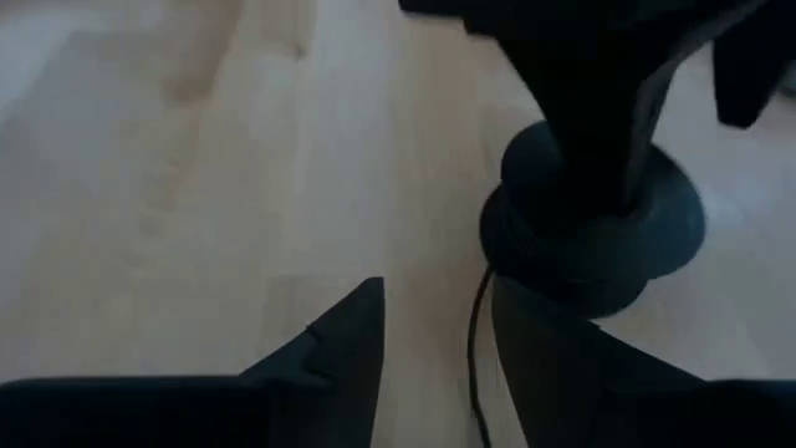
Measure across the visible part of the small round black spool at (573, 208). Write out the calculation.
Real size ≈ 6.3 cm
Edge pixels: (501, 173), (684, 263)
Size in pixels = √((684 - 501)² + (263 - 173)²) = 204 px
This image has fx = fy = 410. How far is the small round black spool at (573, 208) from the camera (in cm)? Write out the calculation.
Depth = focal length × real size / size in pixels = 410 × 6.3 / 204 = 12.7 cm
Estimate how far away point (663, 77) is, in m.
0.086
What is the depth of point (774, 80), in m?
0.150
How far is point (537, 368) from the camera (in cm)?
7.7
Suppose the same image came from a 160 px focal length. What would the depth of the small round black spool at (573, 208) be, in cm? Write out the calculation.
Depth = focal length × real size / size in pixels = 160 × 6.3 / 204 = 4.9 cm
